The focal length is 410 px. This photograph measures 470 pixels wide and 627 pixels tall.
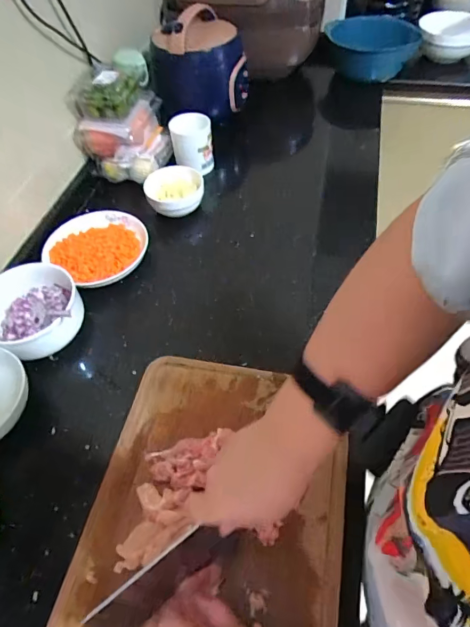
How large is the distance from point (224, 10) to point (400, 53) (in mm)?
476

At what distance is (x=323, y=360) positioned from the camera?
0.334 meters

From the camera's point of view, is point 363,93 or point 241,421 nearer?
point 241,421

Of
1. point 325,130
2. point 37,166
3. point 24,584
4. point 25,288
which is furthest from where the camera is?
point 325,130

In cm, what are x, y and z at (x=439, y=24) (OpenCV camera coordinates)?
(59.2, -83.3, 119.6)

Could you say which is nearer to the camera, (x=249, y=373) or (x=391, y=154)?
(x=249, y=373)

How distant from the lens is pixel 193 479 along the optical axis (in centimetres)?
47.8

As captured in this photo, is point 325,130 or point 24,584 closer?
point 24,584

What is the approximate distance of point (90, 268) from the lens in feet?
2.335

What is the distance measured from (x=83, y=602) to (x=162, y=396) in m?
0.234

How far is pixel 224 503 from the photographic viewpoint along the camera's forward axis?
36.4 cm

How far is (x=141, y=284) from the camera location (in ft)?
2.372

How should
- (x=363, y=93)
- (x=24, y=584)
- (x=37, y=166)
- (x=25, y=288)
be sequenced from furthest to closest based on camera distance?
(x=363, y=93)
(x=37, y=166)
(x=25, y=288)
(x=24, y=584)

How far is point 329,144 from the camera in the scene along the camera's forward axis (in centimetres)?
141.7

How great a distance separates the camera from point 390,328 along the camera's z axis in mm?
299

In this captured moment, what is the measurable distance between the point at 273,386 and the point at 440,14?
1.300 m

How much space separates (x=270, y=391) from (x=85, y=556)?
11.12 inches

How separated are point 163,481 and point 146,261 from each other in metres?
0.393

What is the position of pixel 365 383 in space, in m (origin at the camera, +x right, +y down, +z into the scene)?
(0.100, 0.053, 0.318)

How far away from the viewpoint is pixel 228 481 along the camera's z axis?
1.208 feet

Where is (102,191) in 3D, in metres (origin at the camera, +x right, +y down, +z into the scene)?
(-0.282, -0.260, 0.882)

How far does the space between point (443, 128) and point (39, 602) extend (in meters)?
1.563

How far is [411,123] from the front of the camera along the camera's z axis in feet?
4.359
